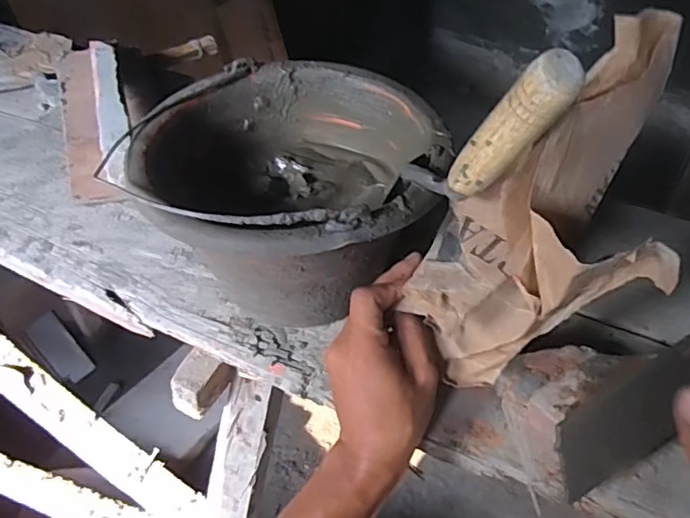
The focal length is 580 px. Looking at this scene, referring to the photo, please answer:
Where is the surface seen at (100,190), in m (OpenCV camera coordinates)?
(-0.276, -0.077, 0.654)

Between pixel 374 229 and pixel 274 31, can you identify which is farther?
pixel 274 31

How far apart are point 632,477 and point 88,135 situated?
0.662m

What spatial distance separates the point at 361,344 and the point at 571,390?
16.2 centimetres

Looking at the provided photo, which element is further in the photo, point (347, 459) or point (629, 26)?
point (347, 459)

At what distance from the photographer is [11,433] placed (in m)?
1.399

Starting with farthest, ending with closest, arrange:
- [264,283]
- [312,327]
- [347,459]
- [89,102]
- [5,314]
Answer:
[5,314], [89,102], [312,327], [264,283], [347,459]

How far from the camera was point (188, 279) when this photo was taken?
588 mm

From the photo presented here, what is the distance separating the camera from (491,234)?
432mm

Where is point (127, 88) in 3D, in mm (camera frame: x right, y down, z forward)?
(-297, -232, 790)

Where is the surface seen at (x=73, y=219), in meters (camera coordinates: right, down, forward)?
(-0.301, -0.044, 0.642)

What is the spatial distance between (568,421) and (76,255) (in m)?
0.498

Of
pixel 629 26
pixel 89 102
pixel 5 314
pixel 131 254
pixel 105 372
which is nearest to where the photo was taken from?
pixel 629 26

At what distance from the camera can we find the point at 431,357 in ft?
1.394

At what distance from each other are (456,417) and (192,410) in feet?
0.837

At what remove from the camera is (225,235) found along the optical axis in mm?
392

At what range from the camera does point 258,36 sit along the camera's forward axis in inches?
79.25

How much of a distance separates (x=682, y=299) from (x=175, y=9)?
5.793ft

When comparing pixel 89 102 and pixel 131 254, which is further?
pixel 89 102

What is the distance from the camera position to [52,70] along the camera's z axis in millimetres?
829

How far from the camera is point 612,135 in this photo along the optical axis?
0.416 metres

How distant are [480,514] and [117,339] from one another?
1.273 m

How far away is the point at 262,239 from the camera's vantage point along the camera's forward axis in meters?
0.394
